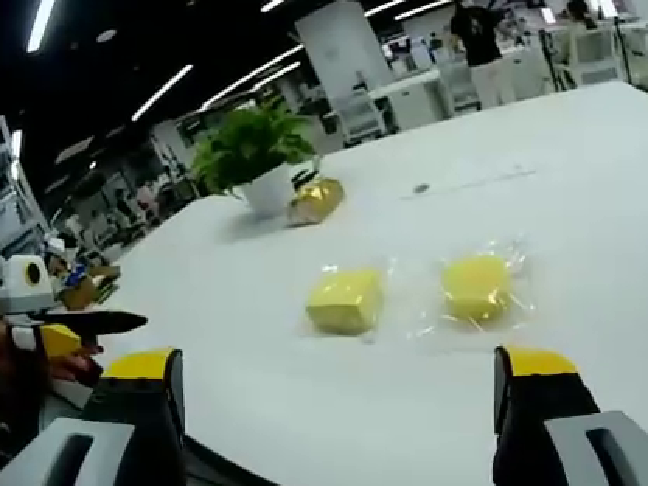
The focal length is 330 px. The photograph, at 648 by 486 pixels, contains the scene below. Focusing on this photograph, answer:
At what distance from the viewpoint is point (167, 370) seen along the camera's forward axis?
0.295ft

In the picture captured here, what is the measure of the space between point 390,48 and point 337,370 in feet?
18.853

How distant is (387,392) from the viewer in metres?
0.297

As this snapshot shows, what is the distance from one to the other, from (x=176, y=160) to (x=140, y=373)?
618.3 centimetres

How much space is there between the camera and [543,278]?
0.312 metres

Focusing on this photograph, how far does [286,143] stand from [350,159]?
357mm

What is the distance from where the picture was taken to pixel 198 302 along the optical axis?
0.672m

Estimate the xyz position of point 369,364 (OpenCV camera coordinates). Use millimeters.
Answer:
(48, 134, 341)

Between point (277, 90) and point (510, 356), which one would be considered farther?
point (277, 90)

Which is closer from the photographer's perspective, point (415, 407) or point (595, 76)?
point (415, 407)

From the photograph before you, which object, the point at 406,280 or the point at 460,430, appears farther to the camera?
the point at 406,280

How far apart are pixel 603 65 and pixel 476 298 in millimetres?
2904

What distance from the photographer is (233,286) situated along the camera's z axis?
2.177ft

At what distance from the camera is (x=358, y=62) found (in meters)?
4.776

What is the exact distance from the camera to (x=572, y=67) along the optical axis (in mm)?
1827

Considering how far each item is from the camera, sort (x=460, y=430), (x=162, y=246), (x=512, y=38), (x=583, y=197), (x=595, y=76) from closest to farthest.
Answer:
(x=460, y=430), (x=583, y=197), (x=162, y=246), (x=595, y=76), (x=512, y=38)

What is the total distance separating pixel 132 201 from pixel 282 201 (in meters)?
5.550

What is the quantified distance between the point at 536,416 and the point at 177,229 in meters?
1.638

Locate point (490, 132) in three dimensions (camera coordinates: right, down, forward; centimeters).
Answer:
(45.7, -29.6, 78.2)

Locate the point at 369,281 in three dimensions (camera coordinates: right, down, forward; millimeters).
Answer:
(56, 49, 404)

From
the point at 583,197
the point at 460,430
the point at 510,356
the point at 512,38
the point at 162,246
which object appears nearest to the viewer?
the point at 510,356

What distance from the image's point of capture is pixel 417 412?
0.858 ft

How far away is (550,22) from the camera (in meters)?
2.154
